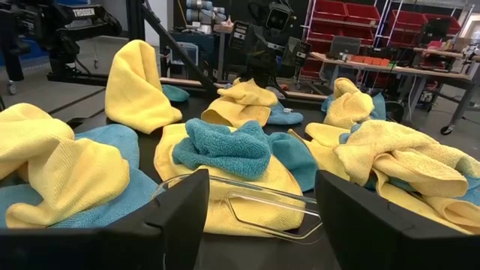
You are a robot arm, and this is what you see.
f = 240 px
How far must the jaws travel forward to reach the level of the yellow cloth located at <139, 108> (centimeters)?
Roughly 38.4 centimeters.
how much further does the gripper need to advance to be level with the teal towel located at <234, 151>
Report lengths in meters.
The teal towel located at <234, 151> is 0.173 meters ahead.
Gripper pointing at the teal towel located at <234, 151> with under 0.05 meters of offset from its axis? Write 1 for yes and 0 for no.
0
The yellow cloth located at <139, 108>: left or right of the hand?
Pretty sure it's left.
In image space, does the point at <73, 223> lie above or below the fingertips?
The point at <73, 223> appears below the fingertips in the image.
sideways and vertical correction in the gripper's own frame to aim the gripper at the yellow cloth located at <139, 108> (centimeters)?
To center the yellow cloth located at <139, 108> on the tool axis, the gripper moves 21.6 centimeters left and 6.4 centimeters down.
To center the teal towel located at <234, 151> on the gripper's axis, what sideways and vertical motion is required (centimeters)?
Aligning the claw with the teal towel located at <234, 151> in gripper coordinates takes 1.8 centimeters left and 6.4 centimeters down.
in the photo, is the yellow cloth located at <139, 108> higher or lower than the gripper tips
The yellow cloth located at <139, 108> is higher in the photo.
